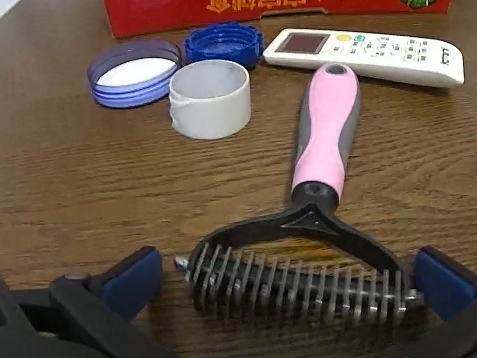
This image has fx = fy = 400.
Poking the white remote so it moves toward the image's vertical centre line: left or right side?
right

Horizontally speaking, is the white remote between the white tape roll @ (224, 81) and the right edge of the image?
yes

